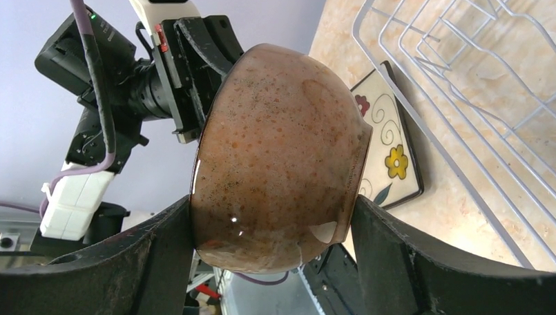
| distance camera to the spot at pixel 439,227 | 34.6 centimetres |
| sensor-to-spot at pixel 319,19 distance | 74.4 centimetres |
| depth to the spot at pixel 86,200 | 39.7 centimetres |
| estimated 3D distance, the spot at pixel 86,200 to the spot at pixel 319,19 | 64.0 centimetres |
| the spot at pixel 248,304 distance to camera | 81.6 centimetres |
